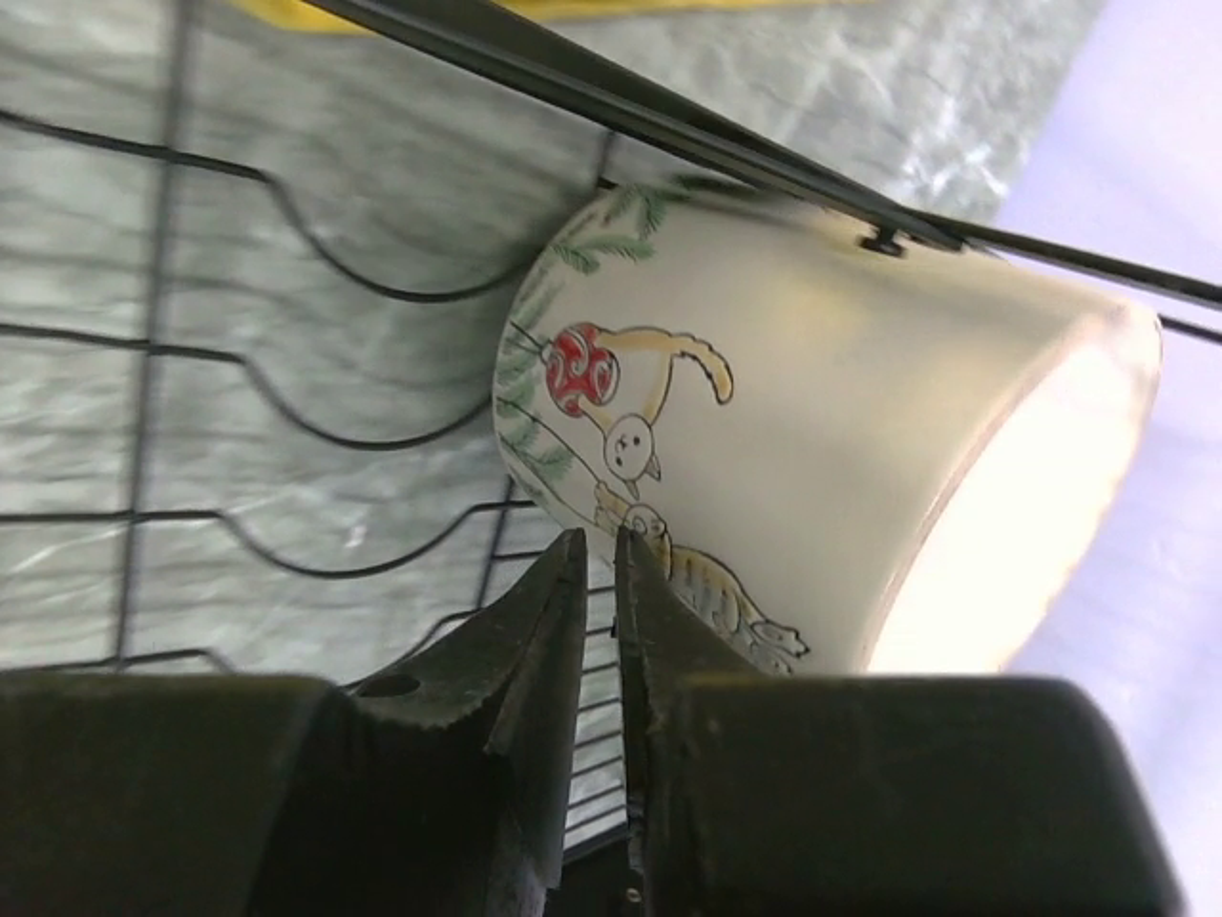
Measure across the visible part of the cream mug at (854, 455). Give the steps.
Actual span ≈ 14.6 cm
Opposite edges: (500, 342), (1095, 532)
Apparent span = √((1095 - 500)² + (532 - 342)²) = 625 px
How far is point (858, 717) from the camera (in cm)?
3.3
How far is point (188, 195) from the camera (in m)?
0.150
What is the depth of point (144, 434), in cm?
16.4
